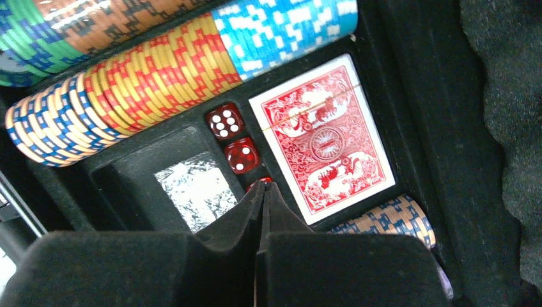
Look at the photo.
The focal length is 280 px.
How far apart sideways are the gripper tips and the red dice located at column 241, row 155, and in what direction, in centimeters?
left: 1.5 cm
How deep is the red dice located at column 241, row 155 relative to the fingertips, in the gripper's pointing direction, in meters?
0.025 m
